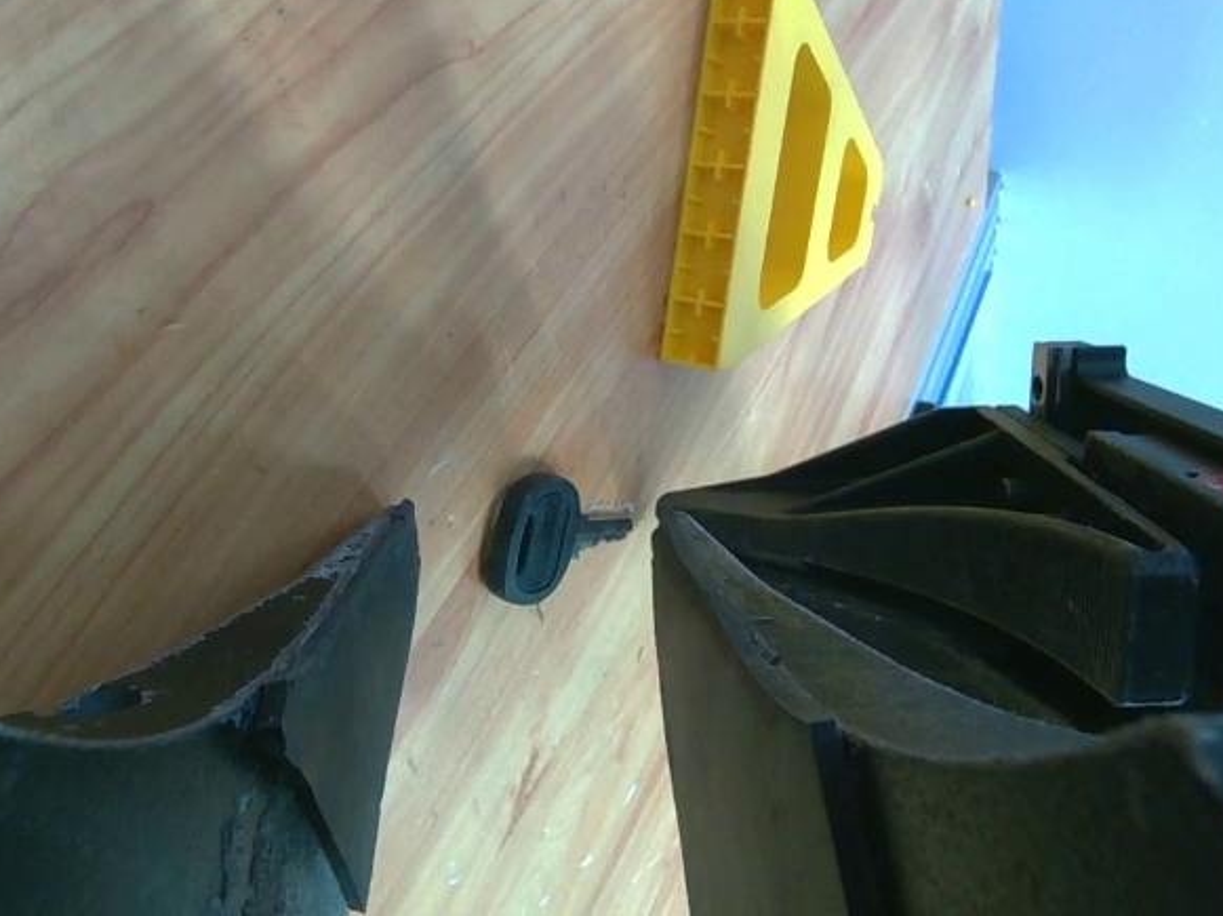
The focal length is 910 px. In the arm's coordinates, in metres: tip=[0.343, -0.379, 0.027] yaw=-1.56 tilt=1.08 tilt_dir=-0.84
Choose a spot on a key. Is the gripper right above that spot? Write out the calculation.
Key: at (544, 527)
Where the gripper would land: (436, 499)
Error right in the image: about 0.026 m
Error up in the image: about -0.012 m
Image right, in the arm's axes = (cos(yaw), sin(yaw)) = (cos(-1.56), sin(-1.56)) = (0.011, -1.000)
Image up, in the arm's axes = (-sin(yaw), cos(yaw)) = (1.000, 0.011)
Move = error right * image right + error up * image up = 0.026 * (0.011, -1.000) + (-0.012) * (1.000, 0.011) = (-0.012, -0.026) m
Target = tip + move = (0.343, -0.379) + (-0.012, -0.026) = (0.331, -0.405) m
Length of the move = sqrt((-0.012)^2 + (-0.026)^2) = 0.029 m
Lined up (within 0.02 m)? 0.029 >= 0.02, so no
